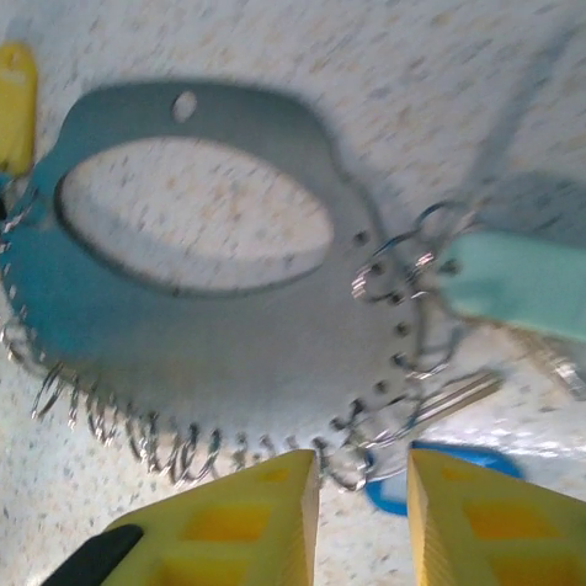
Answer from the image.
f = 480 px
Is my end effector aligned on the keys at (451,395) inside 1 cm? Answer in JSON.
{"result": false}
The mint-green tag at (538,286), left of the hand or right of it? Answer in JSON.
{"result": "right"}
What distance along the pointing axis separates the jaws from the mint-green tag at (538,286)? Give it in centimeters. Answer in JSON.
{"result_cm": 3.9}
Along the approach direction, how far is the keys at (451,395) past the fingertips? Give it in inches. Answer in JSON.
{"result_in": 1.6}
